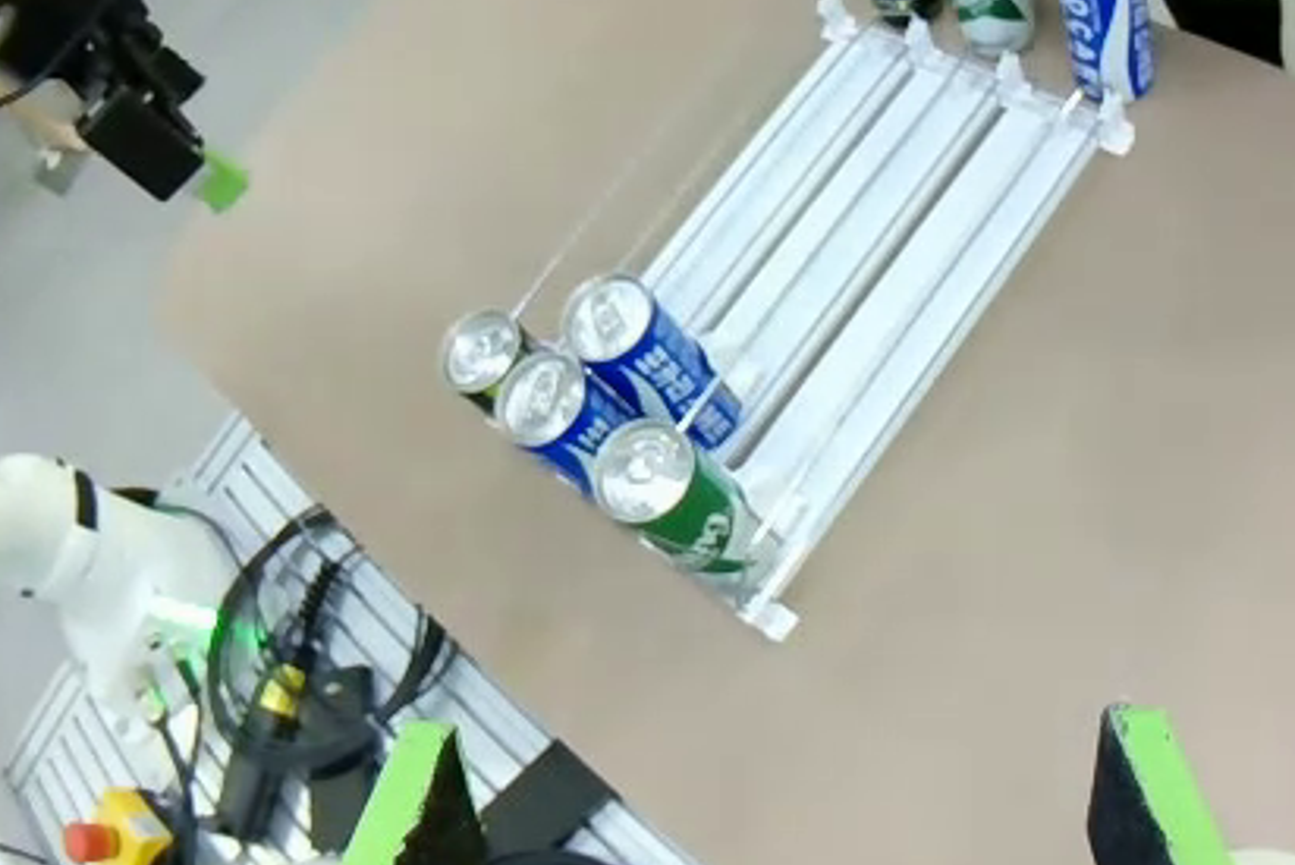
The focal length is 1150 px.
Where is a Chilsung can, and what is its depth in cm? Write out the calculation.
Position in the image: (623, 334)
Edges: (620, 394), (684, 334)
Apparent size = √((684 - 620)² + (394 - 334)²) = 88 px
Physical size ≈ 4.7 cm
Depth = focal length · physical size / apparent size = 1150 · 4.7 / 88 = 61.4 cm
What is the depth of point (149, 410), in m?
2.21
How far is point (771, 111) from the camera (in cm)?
78.8
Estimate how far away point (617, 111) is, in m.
0.84
